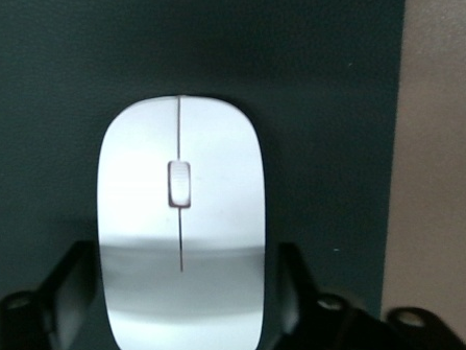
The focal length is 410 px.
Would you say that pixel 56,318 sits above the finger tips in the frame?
no

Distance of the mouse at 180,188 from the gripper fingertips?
5.0 cm

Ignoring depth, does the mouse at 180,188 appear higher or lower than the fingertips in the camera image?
higher

